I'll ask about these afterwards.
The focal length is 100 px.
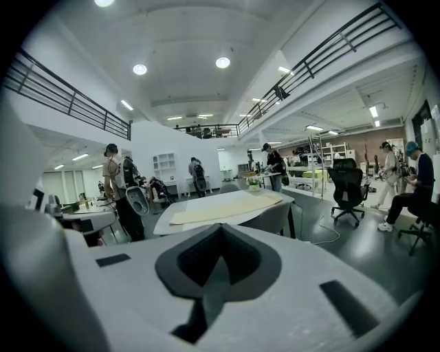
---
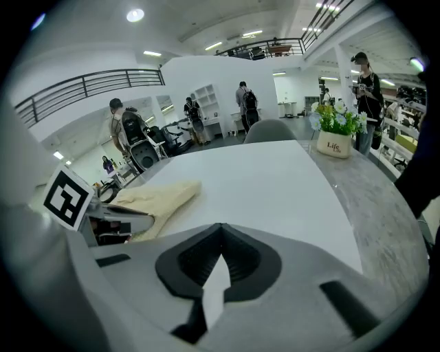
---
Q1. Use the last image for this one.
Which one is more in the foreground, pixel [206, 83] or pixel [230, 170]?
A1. Pixel [230, 170] sits closer.

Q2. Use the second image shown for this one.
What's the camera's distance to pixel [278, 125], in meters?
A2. 0.62 m.

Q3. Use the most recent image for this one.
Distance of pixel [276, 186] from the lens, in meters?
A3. Pixel [276, 186] sits about 0.24 m away.

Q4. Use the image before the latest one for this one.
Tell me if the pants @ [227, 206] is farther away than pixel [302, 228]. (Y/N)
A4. N

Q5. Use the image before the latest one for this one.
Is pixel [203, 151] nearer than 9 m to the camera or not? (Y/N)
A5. Y

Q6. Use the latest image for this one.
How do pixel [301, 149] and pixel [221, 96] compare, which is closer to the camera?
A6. Pixel [301, 149], I think.

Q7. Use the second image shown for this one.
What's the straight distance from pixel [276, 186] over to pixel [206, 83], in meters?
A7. Just about 4.14 m.

